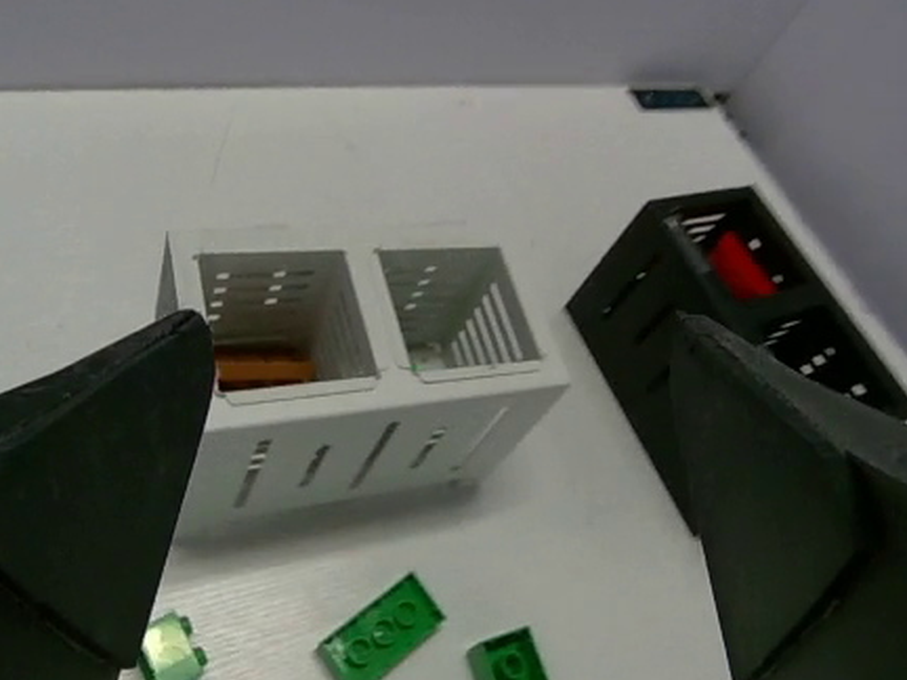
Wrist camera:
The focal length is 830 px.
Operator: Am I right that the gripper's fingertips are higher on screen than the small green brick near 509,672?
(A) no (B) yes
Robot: (B) yes
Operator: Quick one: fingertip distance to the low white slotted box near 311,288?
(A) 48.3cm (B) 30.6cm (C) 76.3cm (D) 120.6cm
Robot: (B) 30.6cm
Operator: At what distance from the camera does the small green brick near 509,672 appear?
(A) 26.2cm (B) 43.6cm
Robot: (B) 43.6cm
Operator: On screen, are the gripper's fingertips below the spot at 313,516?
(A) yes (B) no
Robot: (B) no
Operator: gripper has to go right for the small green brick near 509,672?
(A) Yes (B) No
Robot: (A) Yes
